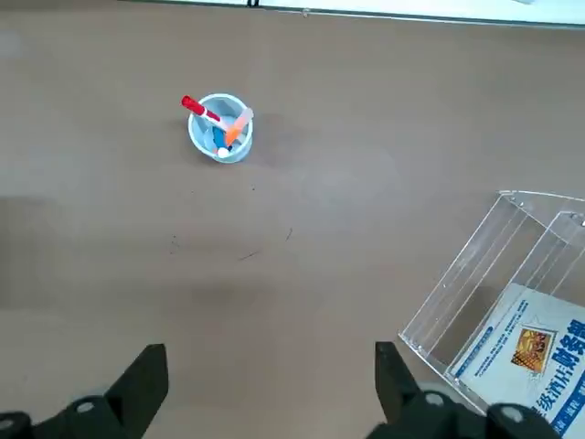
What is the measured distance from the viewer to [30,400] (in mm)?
597

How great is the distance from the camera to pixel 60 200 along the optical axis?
0.588 m

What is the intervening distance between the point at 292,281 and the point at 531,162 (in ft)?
1.553

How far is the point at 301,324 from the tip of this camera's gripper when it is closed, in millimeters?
478

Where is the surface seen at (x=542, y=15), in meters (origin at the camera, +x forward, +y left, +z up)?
(0.609, -0.430, 0.356)

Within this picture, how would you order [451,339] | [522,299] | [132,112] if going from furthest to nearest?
[451,339] → [132,112] → [522,299]

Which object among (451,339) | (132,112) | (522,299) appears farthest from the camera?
(451,339)

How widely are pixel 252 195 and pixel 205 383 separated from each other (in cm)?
33.7

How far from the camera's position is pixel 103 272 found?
0.596 metres

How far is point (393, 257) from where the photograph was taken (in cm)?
62.0

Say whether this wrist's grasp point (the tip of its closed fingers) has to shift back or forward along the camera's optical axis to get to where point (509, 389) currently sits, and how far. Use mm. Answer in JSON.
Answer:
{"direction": "forward", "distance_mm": 301}

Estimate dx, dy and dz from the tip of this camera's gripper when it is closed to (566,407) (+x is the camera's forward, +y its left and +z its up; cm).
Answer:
(24.1, -31.5, -15.5)

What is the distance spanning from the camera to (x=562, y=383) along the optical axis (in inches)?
16.19

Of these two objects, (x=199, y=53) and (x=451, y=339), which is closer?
(x=199, y=53)

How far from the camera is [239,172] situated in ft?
1.973

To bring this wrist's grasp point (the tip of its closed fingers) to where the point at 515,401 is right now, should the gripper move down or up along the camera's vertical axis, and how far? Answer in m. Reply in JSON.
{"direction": "down", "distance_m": 0.173}

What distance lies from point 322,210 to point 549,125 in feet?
1.424

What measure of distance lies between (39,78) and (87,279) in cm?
34.2

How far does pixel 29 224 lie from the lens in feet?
1.923

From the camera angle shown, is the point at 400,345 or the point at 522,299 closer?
the point at 522,299

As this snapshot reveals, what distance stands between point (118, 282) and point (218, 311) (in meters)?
0.175

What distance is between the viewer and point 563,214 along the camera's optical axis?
1.776ft

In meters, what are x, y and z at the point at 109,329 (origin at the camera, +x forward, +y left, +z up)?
(0.599, 0.315, -0.185)

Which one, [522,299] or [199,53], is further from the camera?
[199,53]

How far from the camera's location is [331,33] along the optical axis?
59.9 centimetres

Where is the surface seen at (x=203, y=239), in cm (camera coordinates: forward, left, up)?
(60.3, 15.4, -3.1)

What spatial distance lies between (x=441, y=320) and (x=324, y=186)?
1.038 ft
